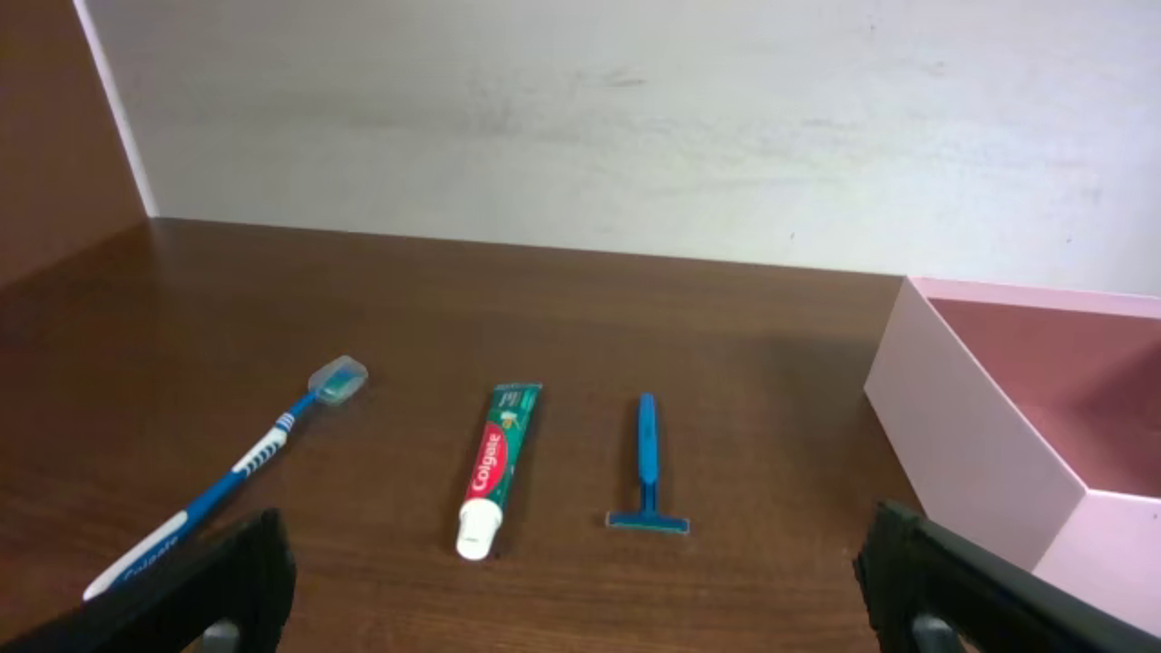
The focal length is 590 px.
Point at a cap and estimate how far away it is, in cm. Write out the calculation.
Pixel: (481, 516)
Opposite edges: (475, 560), (483, 499)
Apparent span = sqrt((483 - 475)**2 + (560 - 499)**2) = 62 px
Actual span ~ 2.8 cm
Distance = focal length * actual span / apparent span = 590 * 2.8 / 62 = 26.6 cm
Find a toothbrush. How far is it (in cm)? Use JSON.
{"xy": [332, 383], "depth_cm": 38.5}
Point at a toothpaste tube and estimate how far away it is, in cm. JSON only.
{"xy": [514, 398], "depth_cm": 37.9}
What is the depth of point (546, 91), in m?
0.551
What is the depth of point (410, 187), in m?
0.614
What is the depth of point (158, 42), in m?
0.562
